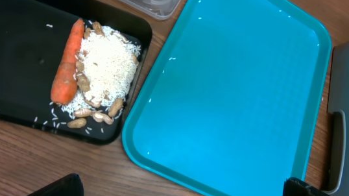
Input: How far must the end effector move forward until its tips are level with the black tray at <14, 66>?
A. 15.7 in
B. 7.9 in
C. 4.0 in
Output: B. 7.9 in
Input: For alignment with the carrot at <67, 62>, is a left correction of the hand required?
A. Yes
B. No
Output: A. Yes
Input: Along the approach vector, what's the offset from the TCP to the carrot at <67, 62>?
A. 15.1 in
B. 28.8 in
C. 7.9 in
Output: C. 7.9 in
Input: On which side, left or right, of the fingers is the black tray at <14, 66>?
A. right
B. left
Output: B. left
